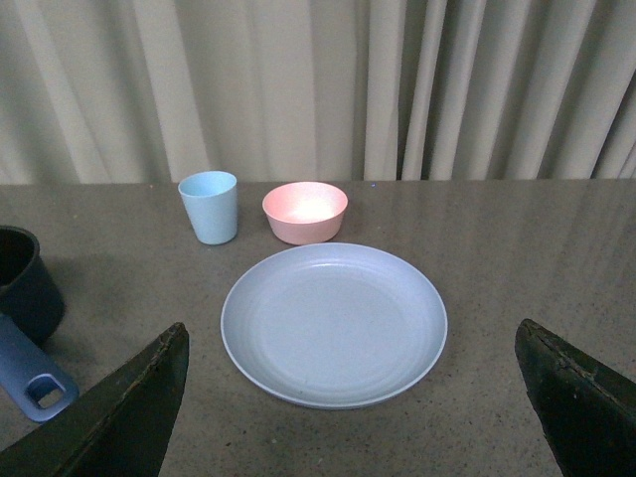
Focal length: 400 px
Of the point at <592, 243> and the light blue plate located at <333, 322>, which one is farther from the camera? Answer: The point at <592, 243>.
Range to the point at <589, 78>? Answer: About 61.4 centimetres.
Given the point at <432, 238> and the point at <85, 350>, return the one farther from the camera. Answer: The point at <432, 238>.
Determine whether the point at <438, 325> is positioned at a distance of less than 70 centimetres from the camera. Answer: Yes.
